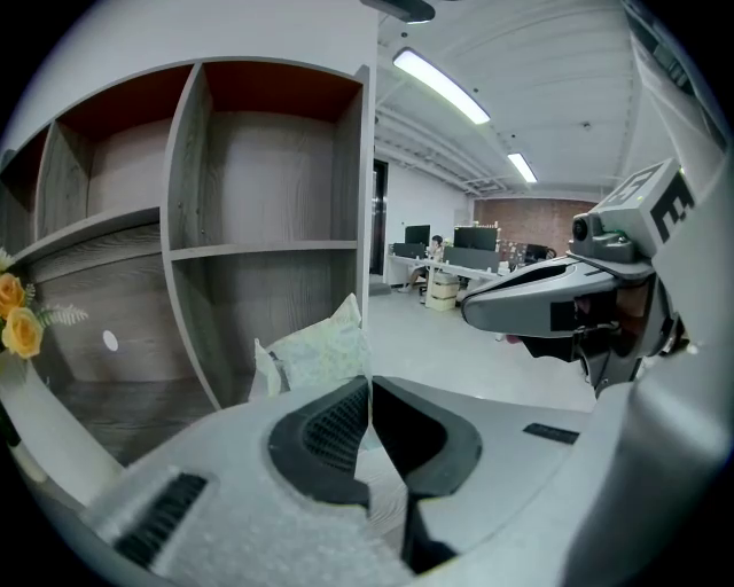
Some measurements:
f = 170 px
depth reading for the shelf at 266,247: 0.2 metres
